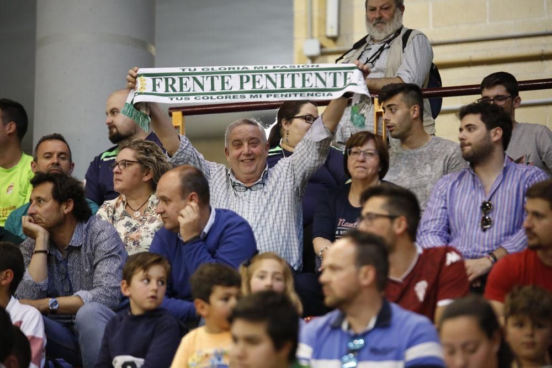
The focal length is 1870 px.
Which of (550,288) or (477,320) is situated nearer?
(477,320)

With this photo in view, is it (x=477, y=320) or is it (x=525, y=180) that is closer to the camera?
(x=477, y=320)

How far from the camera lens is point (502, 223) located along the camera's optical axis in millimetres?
9422

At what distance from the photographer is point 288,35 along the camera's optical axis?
17.8 m

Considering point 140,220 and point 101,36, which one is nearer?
point 140,220

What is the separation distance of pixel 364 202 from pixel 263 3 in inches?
412

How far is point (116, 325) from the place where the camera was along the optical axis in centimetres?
862

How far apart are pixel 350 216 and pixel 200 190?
0.96m

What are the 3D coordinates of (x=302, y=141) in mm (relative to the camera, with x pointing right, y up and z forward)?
(152, 242, 10656)

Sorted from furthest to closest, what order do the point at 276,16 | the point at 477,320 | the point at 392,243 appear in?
the point at 276,16
the point at 392,243
the point at 477,320

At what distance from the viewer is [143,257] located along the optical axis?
28.3 ft

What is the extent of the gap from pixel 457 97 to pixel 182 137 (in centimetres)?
512

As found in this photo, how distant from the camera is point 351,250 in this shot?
6.73m

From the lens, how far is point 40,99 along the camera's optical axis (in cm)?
1523

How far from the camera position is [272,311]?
638cm

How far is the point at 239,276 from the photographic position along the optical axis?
8203 millimetres

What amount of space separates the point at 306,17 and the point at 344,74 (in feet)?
22.0

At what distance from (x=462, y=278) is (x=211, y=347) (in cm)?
109

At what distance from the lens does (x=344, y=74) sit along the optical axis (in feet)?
33.4

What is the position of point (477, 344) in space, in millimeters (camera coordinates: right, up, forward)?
(682, -541, 6324)

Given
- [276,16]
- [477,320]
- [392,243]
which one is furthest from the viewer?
[276,16]

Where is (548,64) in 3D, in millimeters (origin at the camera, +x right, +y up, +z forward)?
(2235, 983, 15352)

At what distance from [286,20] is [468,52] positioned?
2.66 metres
